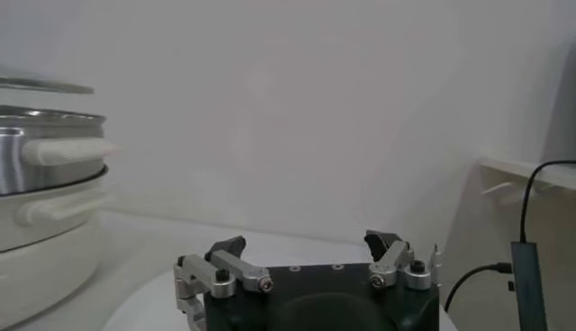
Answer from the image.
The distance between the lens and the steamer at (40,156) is 27.8 centimetres.
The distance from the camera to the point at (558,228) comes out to 46.3 centimetres.
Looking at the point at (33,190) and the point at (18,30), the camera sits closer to the point at (33,190).
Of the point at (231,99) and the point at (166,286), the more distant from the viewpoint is the point at (231,99).
